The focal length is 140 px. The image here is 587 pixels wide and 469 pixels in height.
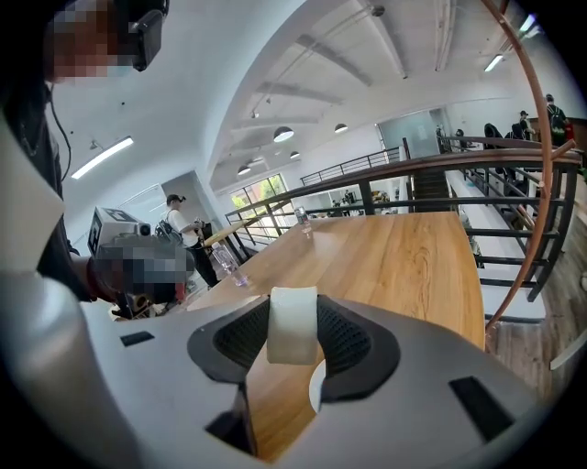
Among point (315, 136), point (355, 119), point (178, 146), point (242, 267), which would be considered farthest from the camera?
point (315, 136)

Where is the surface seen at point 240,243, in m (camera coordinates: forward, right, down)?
(2.534, -1.018, 0.254)

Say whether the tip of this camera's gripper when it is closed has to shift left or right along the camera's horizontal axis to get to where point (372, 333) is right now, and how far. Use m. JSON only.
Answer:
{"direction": "right", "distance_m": 0.043}

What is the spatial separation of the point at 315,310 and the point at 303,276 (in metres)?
0.45

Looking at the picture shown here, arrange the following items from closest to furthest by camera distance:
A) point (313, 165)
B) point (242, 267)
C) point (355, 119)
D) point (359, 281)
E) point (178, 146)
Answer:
point (359, 281) < point (242, 267) < point (178, 146) < point (355, 119) < point (313, 165)

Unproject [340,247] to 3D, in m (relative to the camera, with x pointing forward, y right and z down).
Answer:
(0.588, 0.205, 0.079)

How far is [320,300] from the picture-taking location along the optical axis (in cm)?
9.0

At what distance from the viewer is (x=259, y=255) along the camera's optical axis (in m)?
0.85

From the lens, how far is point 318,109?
3.70m

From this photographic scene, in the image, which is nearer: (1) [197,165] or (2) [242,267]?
(2) [242,267]

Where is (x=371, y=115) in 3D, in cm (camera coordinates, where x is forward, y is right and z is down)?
(349.0, 260.6, -383.1)

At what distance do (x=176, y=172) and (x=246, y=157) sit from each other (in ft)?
9.81

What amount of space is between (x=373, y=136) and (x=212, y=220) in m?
5.91

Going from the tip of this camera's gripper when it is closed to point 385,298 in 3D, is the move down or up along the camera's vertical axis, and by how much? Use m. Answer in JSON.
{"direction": "down", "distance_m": 0.126}

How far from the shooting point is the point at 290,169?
20.340 ft

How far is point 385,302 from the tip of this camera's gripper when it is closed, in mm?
331

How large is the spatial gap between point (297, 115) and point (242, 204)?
12.623ft

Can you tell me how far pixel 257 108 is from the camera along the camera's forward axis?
2.70 meters

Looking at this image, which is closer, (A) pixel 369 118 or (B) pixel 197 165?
(B) pixel 197 165

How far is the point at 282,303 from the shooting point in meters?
0.09

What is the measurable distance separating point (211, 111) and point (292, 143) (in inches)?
190.08

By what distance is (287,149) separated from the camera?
18.342ft

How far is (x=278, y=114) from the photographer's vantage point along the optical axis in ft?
11.19

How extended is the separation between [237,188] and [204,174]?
7.563 ft

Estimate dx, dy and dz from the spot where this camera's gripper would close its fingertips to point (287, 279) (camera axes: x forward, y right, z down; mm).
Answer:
(434, -20, 149)

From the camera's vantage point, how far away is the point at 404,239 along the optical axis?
0.45 meters

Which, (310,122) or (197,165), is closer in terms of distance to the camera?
(197,165)
